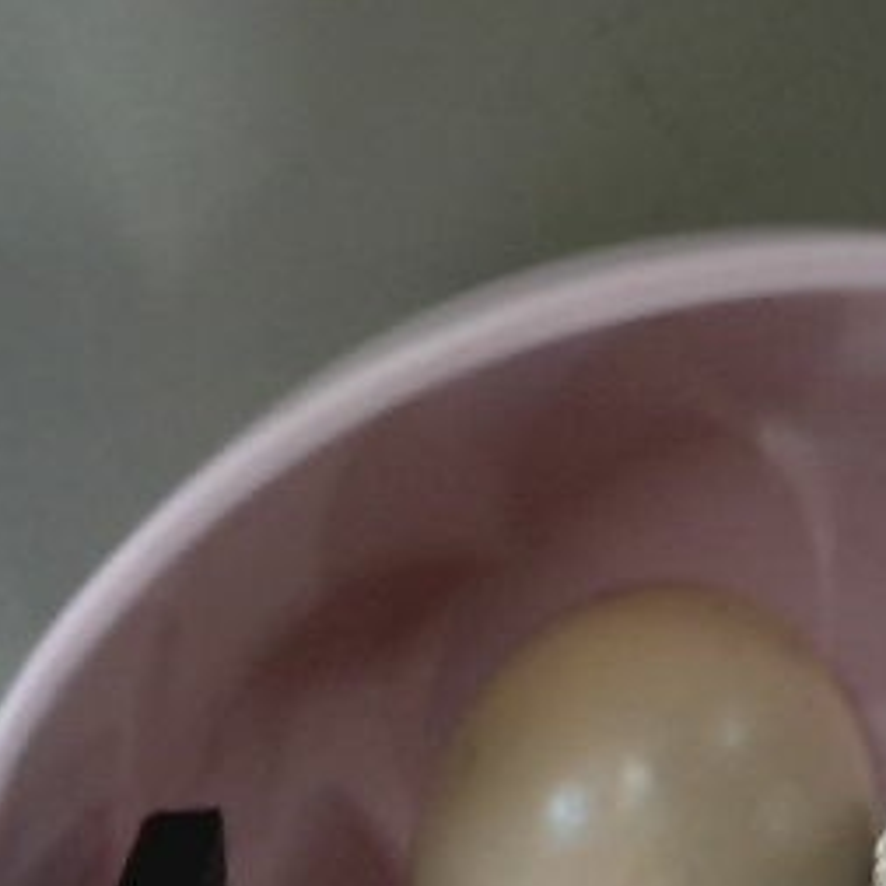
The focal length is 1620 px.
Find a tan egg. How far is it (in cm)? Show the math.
Pixel: (649, 821)
Opposite edges: (414, 863), (870, 863)
Size in the image = 870 - 414 = 456 px
Physical size ≈ 4.2 cm
Distance from the camera = focal length · physical size / size in the image = 1620 · 4.2 / 456 = 14.9 cm
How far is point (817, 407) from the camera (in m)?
0.157
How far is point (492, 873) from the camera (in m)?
0.145
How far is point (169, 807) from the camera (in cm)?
15.3
